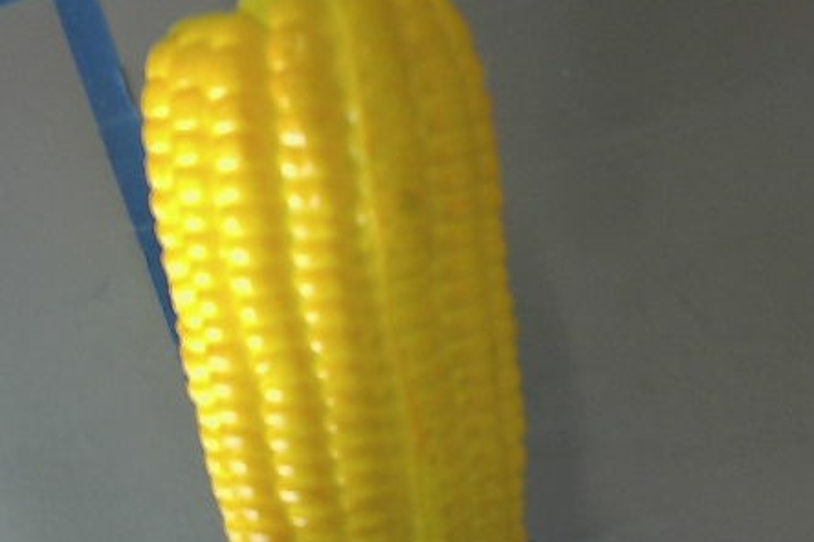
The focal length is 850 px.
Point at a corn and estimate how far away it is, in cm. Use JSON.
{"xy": [321, 163], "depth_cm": 10.2}
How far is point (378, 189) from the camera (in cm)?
10.3
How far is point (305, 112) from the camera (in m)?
0.10
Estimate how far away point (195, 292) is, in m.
0.11
